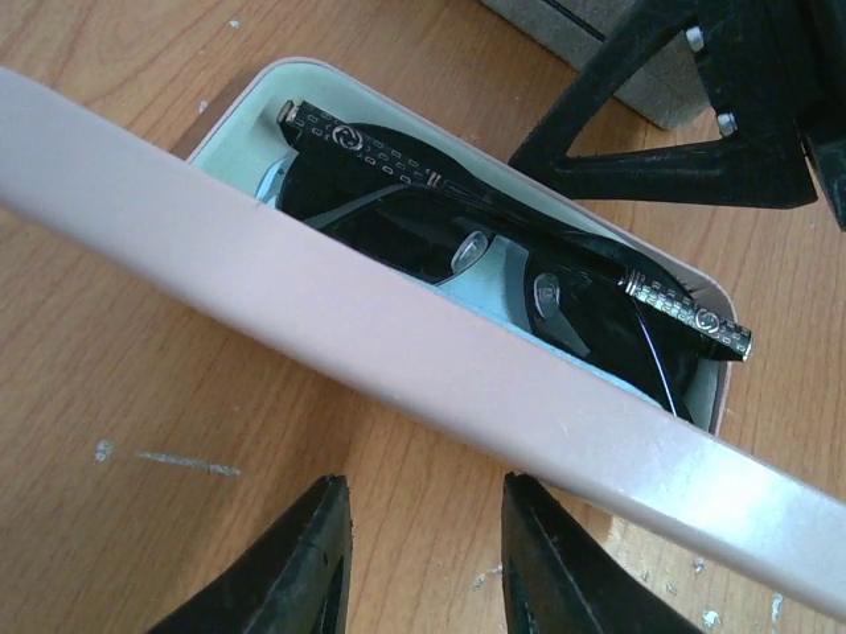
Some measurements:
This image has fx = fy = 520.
gripper line to the case at (x=187, y=223), vertical (wrist cam) - up: 2.2 inches
range to the case at (x=187, y=223) - 2.6 inches
the case at (x=187, y=223) lateral displacement - left: 1.2 inches
